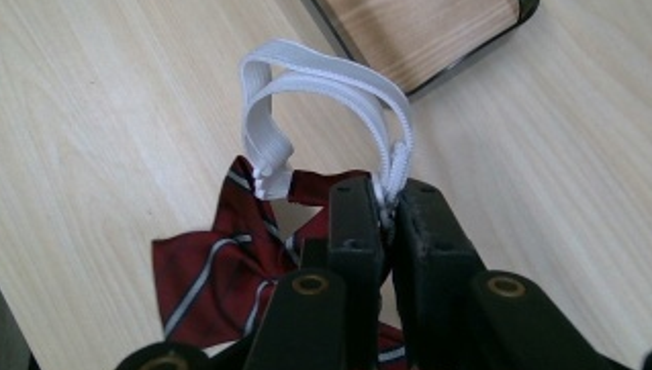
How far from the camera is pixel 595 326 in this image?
0.758 feet

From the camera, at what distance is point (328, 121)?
24.5cm

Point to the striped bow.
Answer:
(209, 270)

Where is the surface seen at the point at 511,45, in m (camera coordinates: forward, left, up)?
(0.240, -0.102, 0.077)

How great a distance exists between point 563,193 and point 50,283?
285 mm

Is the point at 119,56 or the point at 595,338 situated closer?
the point at 595,338

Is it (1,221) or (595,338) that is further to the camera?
(1,221)

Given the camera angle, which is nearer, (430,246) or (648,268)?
(430,246)

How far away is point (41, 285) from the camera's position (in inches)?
9.72

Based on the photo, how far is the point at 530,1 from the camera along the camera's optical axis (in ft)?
0.719

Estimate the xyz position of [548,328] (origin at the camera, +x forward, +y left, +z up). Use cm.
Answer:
(6.1, -3.1, -2.0)

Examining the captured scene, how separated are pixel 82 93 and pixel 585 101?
280 mm

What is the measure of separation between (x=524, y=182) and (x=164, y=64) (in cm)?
21.0

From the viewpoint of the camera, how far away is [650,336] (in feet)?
0.750

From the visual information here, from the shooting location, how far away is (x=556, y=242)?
235 mm

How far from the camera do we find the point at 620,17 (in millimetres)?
238

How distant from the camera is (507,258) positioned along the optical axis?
9.28 inches
